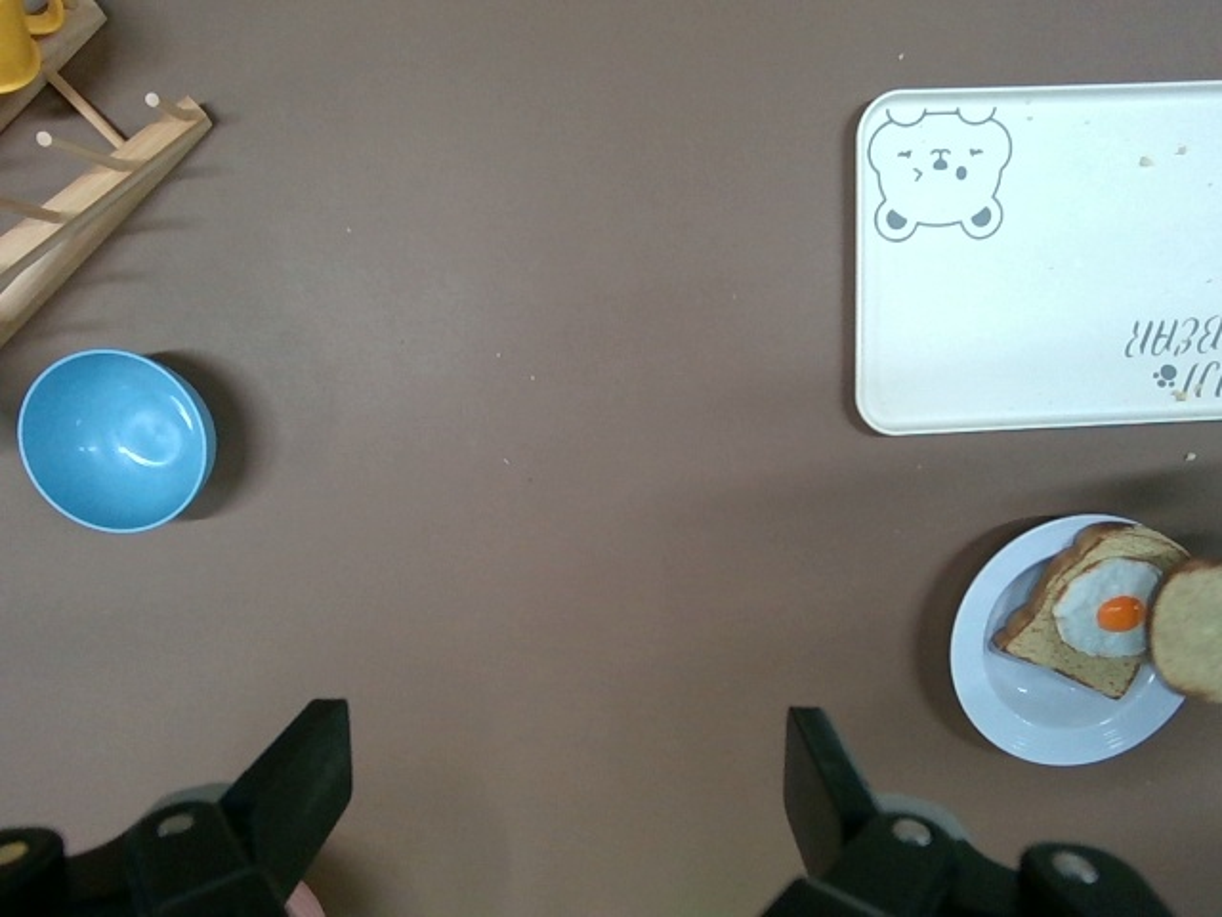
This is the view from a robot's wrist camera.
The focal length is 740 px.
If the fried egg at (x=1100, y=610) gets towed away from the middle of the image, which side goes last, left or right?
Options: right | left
left
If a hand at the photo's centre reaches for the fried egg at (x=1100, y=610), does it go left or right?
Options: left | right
right
